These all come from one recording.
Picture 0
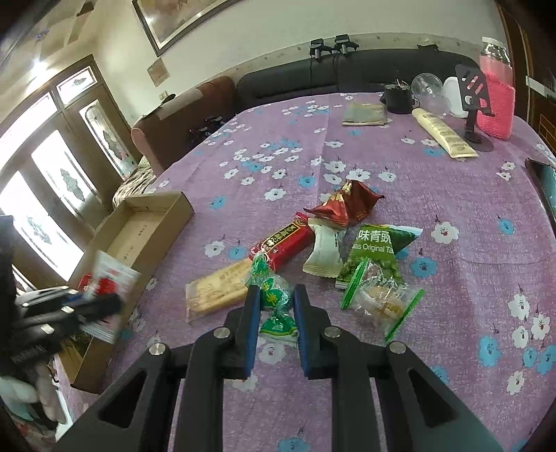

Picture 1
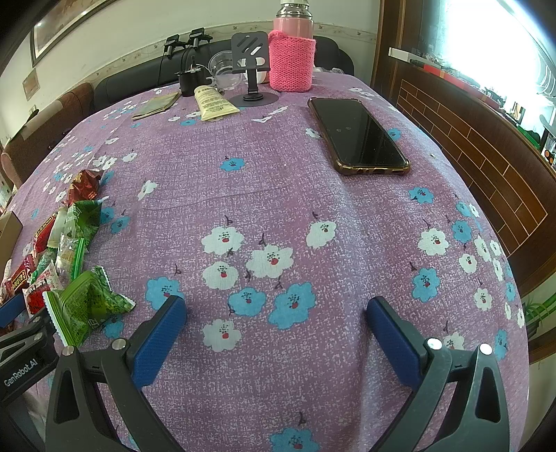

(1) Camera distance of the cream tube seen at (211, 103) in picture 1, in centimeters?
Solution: 25 cm.
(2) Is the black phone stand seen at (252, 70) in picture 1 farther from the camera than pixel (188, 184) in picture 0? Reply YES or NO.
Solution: NO.
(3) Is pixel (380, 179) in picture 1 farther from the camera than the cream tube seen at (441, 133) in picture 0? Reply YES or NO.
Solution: NO.
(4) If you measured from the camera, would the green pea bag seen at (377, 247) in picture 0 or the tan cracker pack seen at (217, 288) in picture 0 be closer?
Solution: The green pea bag.
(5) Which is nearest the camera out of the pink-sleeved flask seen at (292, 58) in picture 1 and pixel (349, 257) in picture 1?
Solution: Pixel (349, 257) in picture 1.
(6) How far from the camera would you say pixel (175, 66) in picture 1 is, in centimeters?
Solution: 90 cm.
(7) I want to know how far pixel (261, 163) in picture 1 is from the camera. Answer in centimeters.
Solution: 18 cm.
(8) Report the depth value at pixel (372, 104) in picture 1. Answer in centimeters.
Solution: 25 cm.
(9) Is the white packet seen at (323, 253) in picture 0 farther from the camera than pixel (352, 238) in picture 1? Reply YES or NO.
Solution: YES.
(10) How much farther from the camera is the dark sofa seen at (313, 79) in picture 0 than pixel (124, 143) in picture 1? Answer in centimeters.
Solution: 85 cm.
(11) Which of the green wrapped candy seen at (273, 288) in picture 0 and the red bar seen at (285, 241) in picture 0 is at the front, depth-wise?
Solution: The green wrapped candy.
